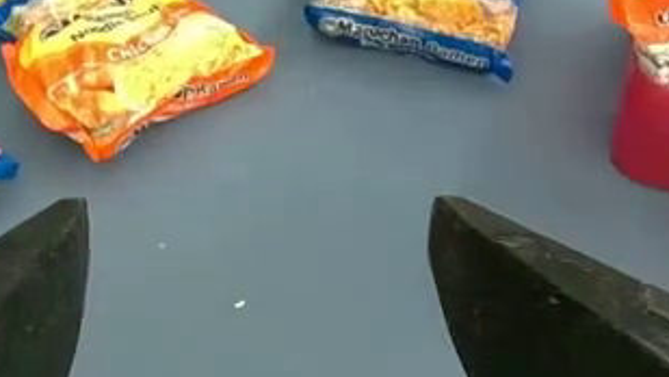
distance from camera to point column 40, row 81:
0.382 metres
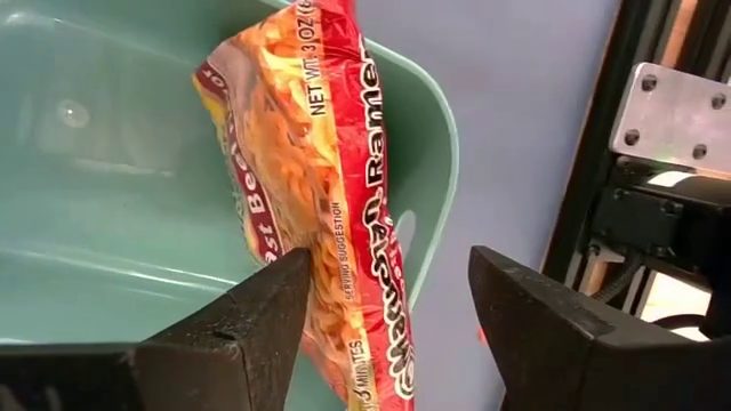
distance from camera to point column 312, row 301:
0.113 metres
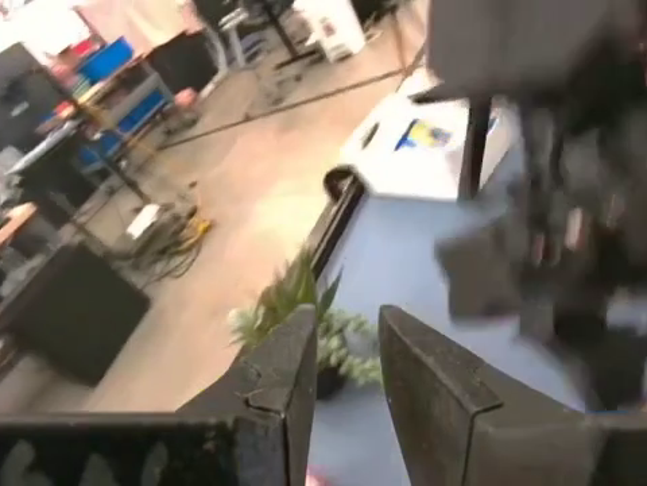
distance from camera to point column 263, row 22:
4.328 metres
